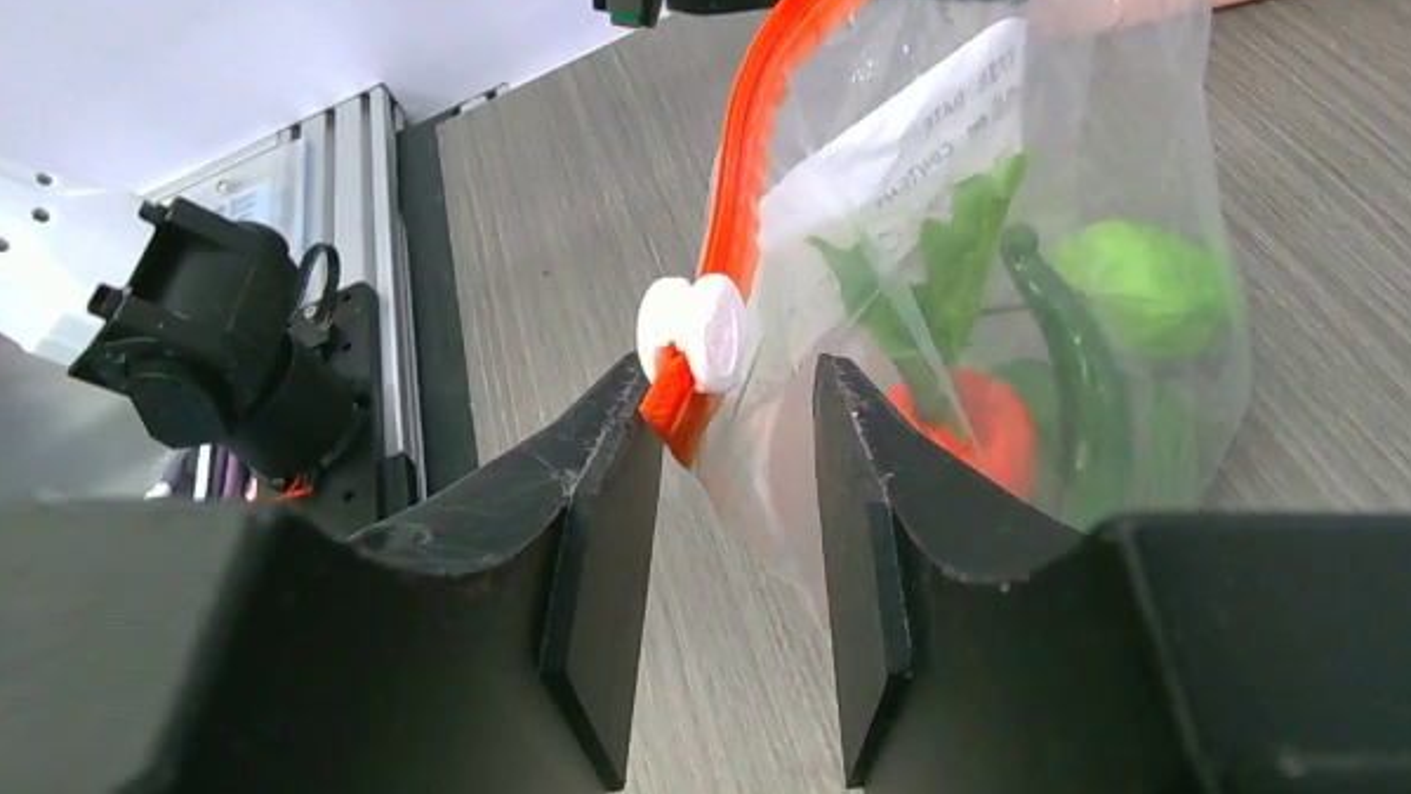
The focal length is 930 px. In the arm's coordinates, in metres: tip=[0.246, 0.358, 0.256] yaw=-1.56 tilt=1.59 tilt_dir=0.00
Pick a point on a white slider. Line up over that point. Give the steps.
White slider: at (696, 335)
Where the gripper would land: (763, 439)
Gap right in the image ~ -0.006 m
Gap up in the image ~ 0.008 m
Image right, in the arm's axes = (cos(yaw), sin(yaw)) = (cos(-1.56), sin(-1.56)) = (0.011, -1.000)
Image up, in the arm's axes = (-sin(yaw), cos(yaw)) = (1.000, 0.011)
Move = gap right * image right + gap up * image up = -0.006 * (0.011, -1.000) + 0.008 * (1.000, 0.011) = (0.008, 0.006) m
New position = tip + move = (0.246, 0.358) + (0.008, 0.006) = (0.254, 0.364) m
Length of the move = sqrt(0.008**2 + 0.006**2) = 0.010 m
Lined up before the move (within 0.02 m)? 0.010 < 0.02, so yes
